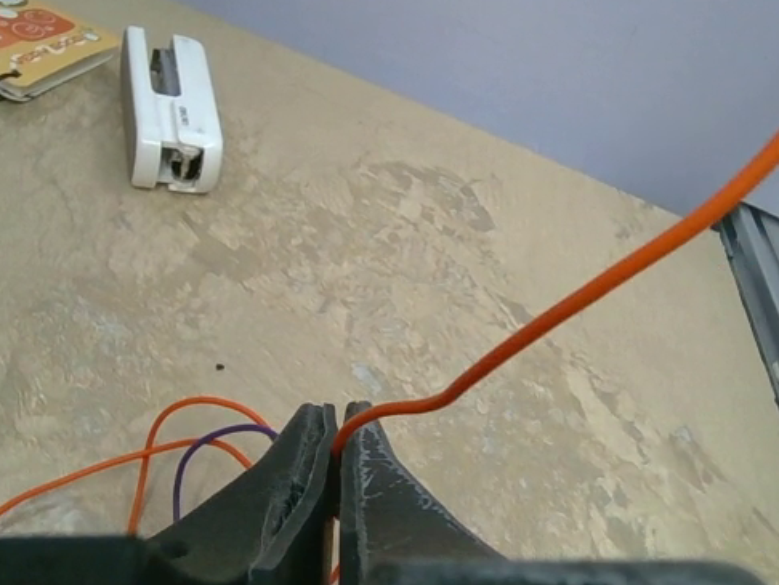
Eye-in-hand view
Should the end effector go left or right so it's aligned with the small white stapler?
left
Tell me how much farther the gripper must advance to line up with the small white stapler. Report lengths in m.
0.17m
